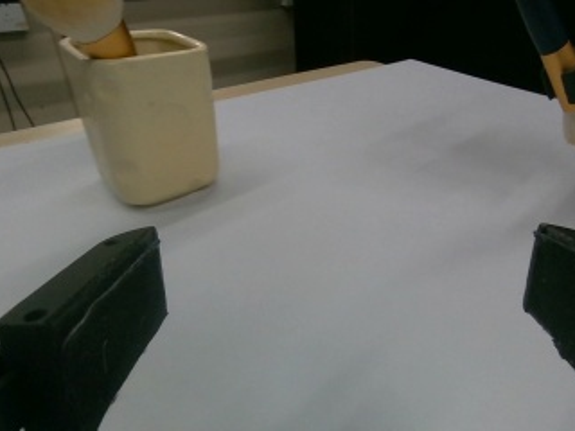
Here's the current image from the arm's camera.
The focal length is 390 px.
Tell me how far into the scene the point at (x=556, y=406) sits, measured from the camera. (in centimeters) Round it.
17 cm
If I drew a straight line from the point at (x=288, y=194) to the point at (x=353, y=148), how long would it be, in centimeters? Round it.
11 cm
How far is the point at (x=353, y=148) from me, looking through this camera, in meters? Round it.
0.39 m
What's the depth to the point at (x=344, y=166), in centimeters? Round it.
36 cm
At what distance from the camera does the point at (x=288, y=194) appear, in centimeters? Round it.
32 cm
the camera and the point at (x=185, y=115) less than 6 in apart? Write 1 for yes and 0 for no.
0
